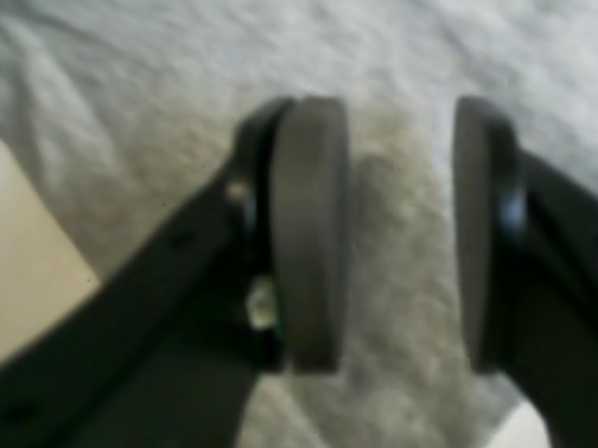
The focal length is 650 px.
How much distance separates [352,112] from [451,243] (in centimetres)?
3.8

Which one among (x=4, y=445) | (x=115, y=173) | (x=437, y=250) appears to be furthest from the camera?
(x=115, y=173)

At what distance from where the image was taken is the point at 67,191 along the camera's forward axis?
0.191m

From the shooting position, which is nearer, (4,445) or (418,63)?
(4,445)

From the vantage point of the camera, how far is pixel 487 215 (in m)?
0.084

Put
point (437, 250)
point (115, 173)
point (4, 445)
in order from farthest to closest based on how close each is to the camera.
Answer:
point (115, 173)
point (437, 250)
point (4, 445)

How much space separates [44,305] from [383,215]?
107 millimetres

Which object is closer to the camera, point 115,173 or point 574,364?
point 574,364

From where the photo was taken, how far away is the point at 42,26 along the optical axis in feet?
0.640

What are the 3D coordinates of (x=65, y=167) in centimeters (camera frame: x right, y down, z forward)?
(-6.3, -1.6, 19.1)

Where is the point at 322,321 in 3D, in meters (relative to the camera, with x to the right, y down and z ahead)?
(0.004, 0.013, 0.091)

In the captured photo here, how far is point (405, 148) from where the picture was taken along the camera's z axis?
0.464ft

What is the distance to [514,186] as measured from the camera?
8.4 centimetres

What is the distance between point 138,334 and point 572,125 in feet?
0.309

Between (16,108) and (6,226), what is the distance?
1.37 inches

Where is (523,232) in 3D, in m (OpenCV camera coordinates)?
(0.030, 0.001, 0.082)

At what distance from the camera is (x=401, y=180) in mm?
142

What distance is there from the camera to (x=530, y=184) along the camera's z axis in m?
0.087

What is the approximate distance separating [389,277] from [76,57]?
0.110 metres

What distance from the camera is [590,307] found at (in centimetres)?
6.8

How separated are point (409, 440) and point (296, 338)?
63 mm

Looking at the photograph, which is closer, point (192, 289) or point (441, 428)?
point (192, 289)

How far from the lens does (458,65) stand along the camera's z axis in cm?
13.5
